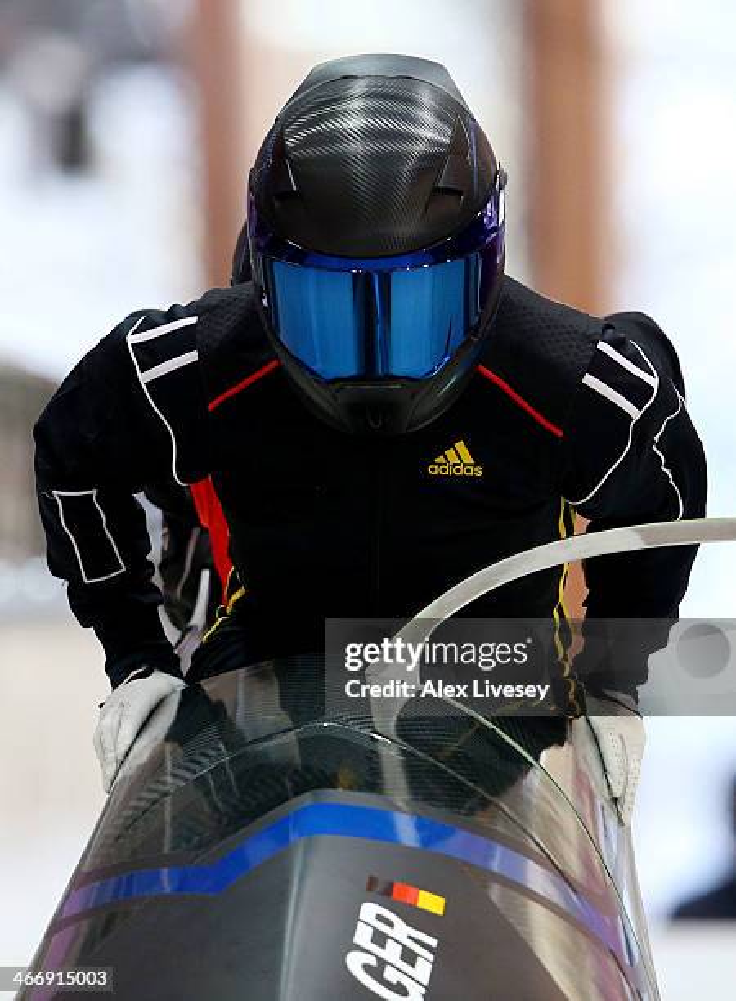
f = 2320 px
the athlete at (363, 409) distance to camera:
210 cm
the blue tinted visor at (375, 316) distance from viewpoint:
201 cm
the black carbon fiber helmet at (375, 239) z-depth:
201 cm
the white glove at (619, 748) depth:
210 cm
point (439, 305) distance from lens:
205 cm
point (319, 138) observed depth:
207 cm
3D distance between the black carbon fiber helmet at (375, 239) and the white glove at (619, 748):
51 cm
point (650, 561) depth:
235 cm
